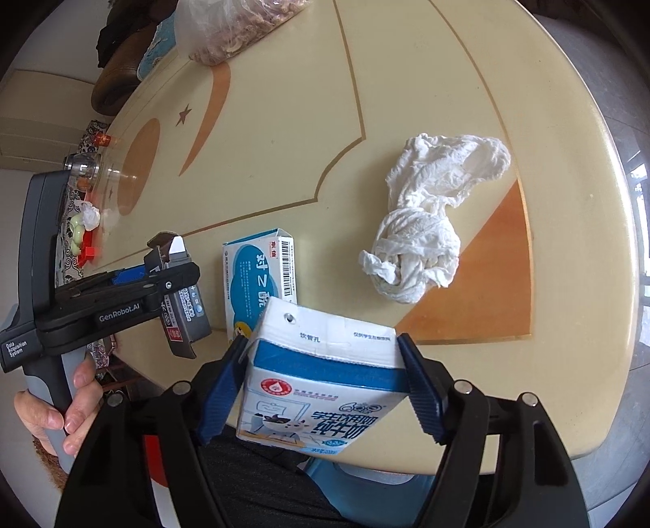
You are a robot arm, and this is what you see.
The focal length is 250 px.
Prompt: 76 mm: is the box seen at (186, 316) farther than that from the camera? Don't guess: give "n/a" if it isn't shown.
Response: yes

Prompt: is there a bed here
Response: no

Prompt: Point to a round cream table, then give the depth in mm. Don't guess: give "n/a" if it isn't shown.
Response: (284, 163), 185 mm

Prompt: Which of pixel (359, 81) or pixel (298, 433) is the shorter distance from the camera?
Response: pixel (298, 433)

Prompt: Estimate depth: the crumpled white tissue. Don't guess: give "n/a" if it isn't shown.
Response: approx. 112 mm

